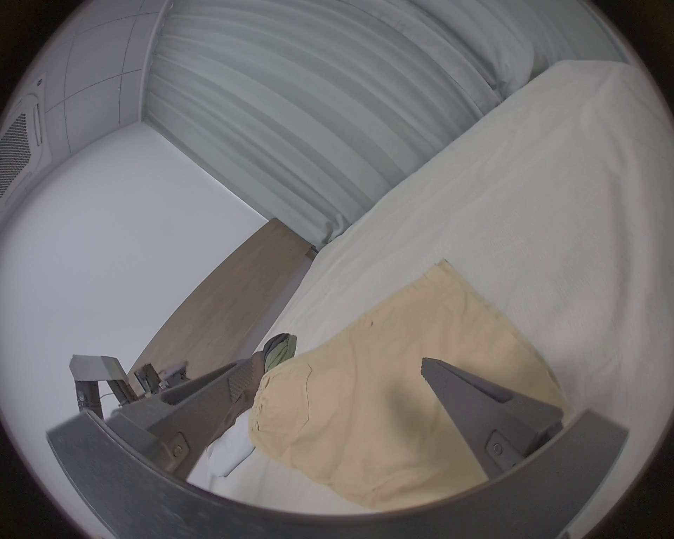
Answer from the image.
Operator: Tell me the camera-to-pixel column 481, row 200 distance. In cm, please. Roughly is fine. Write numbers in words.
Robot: Twenty-six centimetres
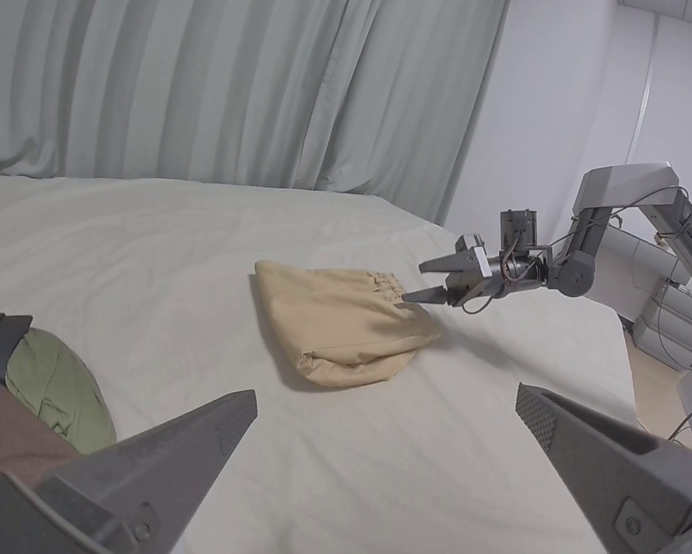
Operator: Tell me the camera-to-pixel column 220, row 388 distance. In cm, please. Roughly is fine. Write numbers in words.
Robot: Twenty-eight centimetres
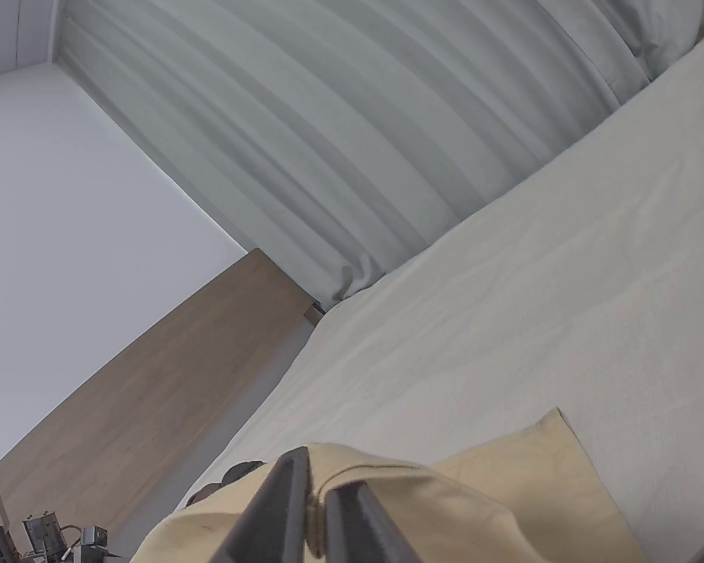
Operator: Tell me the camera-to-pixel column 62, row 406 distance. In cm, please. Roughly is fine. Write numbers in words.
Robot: Sixty-four centimetres
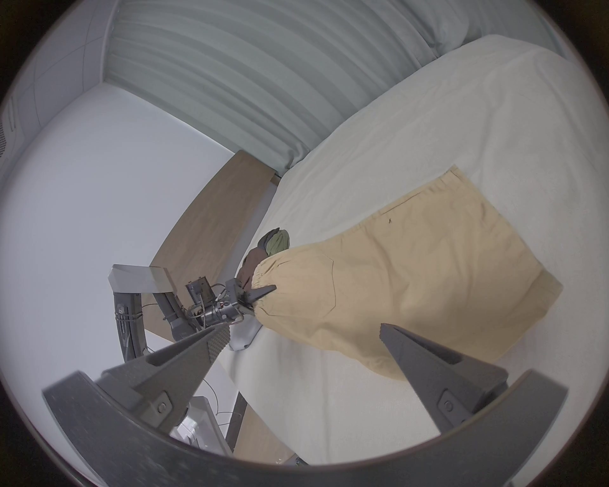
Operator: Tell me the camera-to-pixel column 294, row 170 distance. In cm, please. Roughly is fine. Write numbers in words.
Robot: One hundred twenty centimetres
